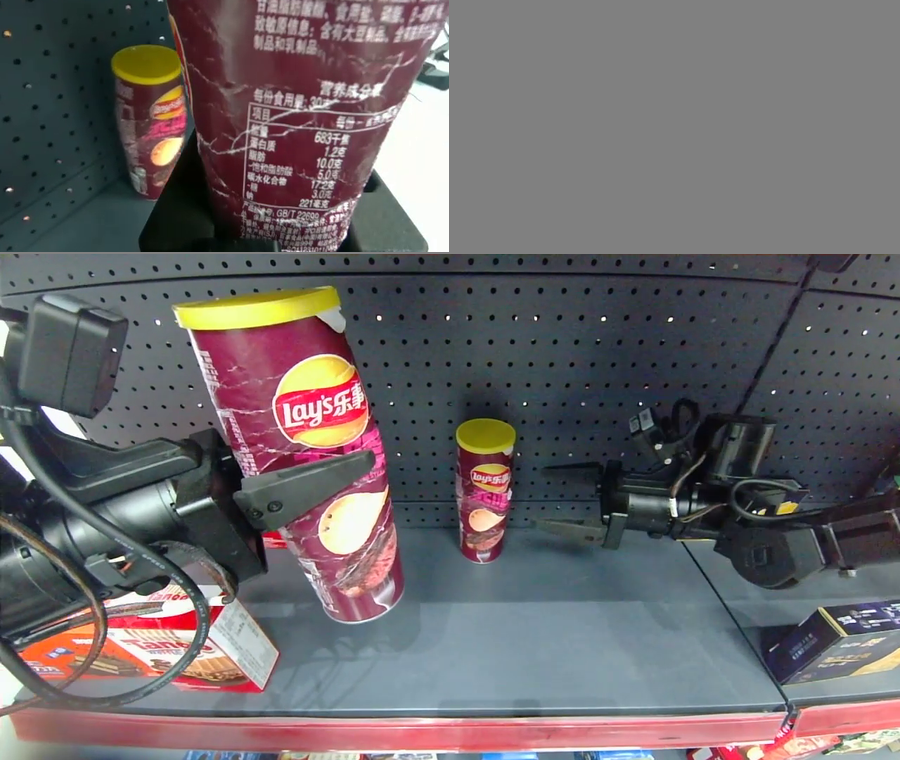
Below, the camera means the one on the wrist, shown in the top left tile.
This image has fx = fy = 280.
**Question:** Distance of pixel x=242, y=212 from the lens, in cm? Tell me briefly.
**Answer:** Looks like 6.9 cm.

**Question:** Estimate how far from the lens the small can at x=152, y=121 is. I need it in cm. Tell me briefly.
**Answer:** About 33.0 cm from the camera.

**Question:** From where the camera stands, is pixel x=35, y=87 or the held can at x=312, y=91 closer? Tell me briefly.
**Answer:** The held can at x=312, y=91 is in front.

